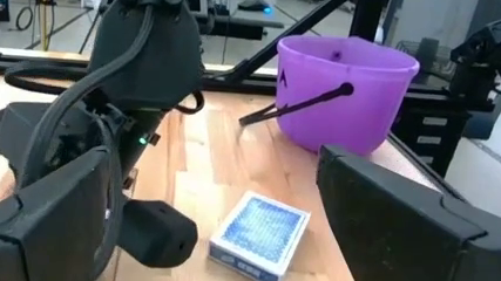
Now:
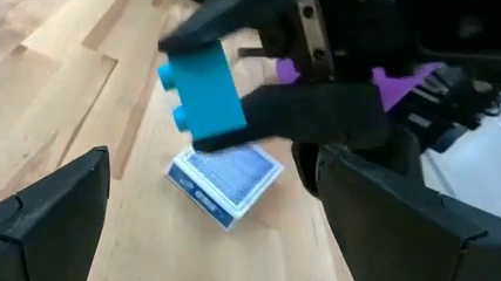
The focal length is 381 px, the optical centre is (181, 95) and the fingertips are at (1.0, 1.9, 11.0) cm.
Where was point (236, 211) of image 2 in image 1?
[278, 269]
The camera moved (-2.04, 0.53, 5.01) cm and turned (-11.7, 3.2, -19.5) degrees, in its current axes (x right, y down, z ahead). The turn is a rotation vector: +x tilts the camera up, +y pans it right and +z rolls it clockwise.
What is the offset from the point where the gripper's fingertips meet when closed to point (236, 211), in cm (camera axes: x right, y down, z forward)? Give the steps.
Same point in image 1: (278, 269)
Lens distortion: small
Corrected for the turn = (278, 269) rotated by (11.7, -3.2, 19.5) degrees = (204, 199)
Parallax in x = 204 - 236 = -32 px
Pixels from centre = 204 - 181 = 23 px
Depth = (focal length * move right - pixels from centre * move ahead) / parallax = (381 * (-2.04) - 23 * 5.01) / (-32) = (-777.24 - 115.23) / (-32) = -892.47 / (-32) = 27.9 cm
Right of the camera = (x - centre x) * depth / focal length = (236 - 181) * 27.9 / 381 = 4.0 cm
Down from the camera = (y - centre y) * depth / focal length = (211 - 95) * 27.9 / 381 = 8.5 cm
Offset = (right, down, depth) - fingertips = (4.0, 8.5, 27.9) - (1.0, 1.9, 11.0) = (3.0, 6.6, 16.9) cm
Between the fingers? no
